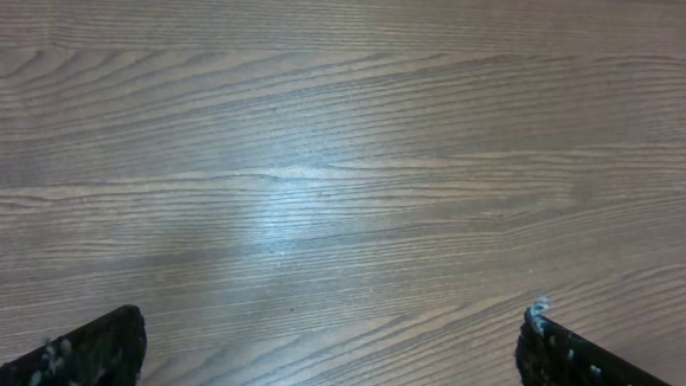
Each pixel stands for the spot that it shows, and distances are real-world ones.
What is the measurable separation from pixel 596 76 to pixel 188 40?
50.1 cm

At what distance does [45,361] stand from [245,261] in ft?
0.991

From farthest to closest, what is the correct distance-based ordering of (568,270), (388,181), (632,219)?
1. (632,219)
2. (568,270)
3. (388,181)

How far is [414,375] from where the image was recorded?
1.294 feet

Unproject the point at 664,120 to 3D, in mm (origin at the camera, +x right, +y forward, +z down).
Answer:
(441, 531, -100)

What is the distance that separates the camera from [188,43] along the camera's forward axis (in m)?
0.370

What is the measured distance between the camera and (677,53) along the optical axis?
55.3 cm

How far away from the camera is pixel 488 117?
1.491ft

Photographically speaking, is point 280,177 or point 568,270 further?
point 568,270

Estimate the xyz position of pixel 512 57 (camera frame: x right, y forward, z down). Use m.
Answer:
(0.207, 0.473, -0.166)

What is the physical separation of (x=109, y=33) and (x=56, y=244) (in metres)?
0.196

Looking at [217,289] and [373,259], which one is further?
[373,259]

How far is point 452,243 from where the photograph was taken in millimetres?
422

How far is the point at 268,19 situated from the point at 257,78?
0.065m

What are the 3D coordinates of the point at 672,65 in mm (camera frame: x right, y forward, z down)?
(465, 547, -180)

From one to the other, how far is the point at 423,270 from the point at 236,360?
8.10 inches

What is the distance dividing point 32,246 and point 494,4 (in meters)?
0.550

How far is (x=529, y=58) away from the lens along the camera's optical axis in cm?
47.9

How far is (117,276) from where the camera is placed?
1.084ft

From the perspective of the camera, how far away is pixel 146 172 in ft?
1.136

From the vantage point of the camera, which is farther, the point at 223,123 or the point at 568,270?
the point at 568,270

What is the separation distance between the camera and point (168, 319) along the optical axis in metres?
0.338

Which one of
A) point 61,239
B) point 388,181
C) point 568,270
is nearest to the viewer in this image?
point 61,239
